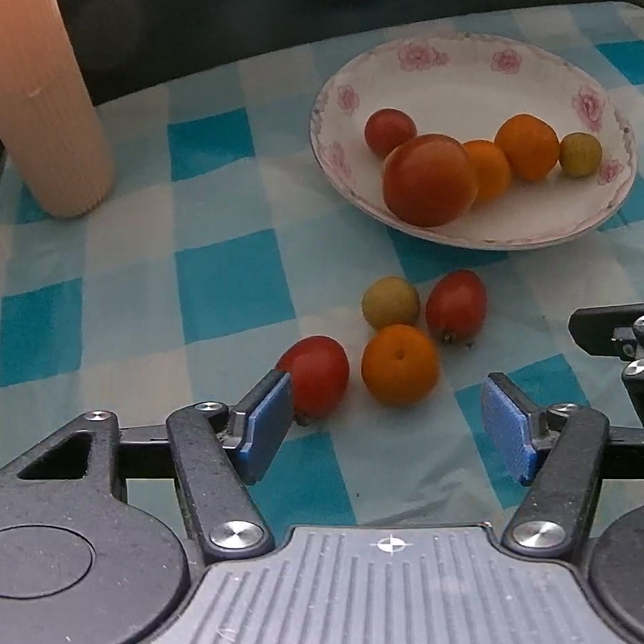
**Question:** Someone behind the camera has a finger on the tall pink ribbed cylinder near (x=42, y=90). Should I tell them to slide it left or right to reach the orange near (x=401, y=369)? Answer in JSON.
**Answer:** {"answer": "right"}

**Question:** Supposing the image were spun a quarter turn four times, would the tall pink ribbed cylinder near (x=42, y=90) lie to the left or right of the orange near (x=401, y=369)? Answer in JSON.
**Answer:** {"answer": "left"}

**Question:** If the image were cropped to keep only x >= width / 2, would the part of the white flowered plate near (x=462, y=84) be cut out? Answer in JSON.
**Answer:** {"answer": "no"}

**Question:** Turning the image 90 degrees counterclockwise, in which half would the white flowered plate near (x=462, y=84) land, bottom or top? Answer in JSON.
**Answer:** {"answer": "top"}

